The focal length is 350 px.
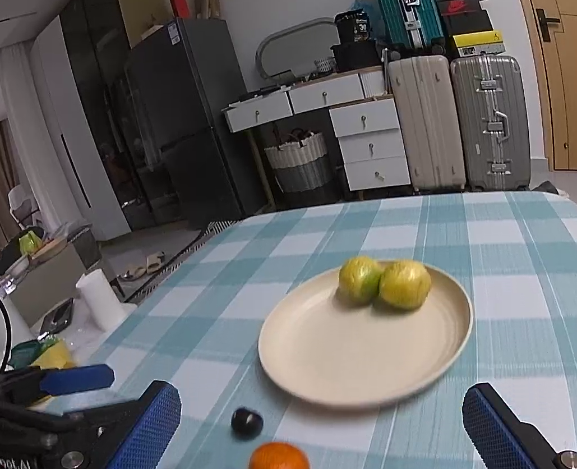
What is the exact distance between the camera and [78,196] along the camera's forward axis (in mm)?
3031

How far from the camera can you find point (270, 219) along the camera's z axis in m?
0.708

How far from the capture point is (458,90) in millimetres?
1411

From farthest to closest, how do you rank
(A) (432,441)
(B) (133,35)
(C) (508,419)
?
(B) (133,35), (A) (432,441), (C) (508,419)

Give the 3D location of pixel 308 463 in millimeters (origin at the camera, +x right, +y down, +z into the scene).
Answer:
(10, 144, 184)

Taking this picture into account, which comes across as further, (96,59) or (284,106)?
(96,59)

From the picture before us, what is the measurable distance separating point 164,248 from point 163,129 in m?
0.849

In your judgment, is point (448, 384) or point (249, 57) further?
point (249, 57)

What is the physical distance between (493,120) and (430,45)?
0.482 metres

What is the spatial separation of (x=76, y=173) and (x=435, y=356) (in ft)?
11.523

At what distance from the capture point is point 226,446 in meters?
0.235

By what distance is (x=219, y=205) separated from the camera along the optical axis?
2275mm

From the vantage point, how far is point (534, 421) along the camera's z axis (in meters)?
0.165

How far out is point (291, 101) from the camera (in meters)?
1.781

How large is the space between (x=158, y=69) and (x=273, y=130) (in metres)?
0.895

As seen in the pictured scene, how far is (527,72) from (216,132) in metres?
1.936

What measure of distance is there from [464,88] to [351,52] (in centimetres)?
59.1

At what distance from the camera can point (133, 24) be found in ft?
6.560

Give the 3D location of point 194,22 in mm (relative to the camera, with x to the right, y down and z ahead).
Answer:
(-628, -1389, 1868)

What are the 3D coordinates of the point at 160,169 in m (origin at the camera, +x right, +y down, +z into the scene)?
(-0.989, -0.523, 2.508)

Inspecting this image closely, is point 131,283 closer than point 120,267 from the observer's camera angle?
Yes

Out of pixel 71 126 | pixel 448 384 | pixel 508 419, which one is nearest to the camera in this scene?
pixel 508 419

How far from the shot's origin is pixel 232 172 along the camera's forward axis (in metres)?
2.135
